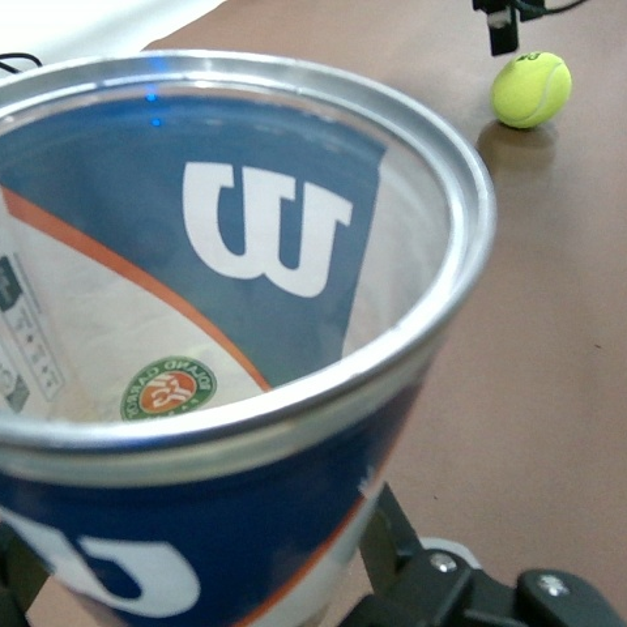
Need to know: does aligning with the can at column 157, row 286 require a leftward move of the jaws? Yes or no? Yes
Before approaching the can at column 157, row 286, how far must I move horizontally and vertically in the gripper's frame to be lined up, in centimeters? 2.0 cm left, 7.2 cm up
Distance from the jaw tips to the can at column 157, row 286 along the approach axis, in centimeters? Approx. 1.5 cm
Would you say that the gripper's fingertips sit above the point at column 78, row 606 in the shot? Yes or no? Yes
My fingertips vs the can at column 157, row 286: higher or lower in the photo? Lower
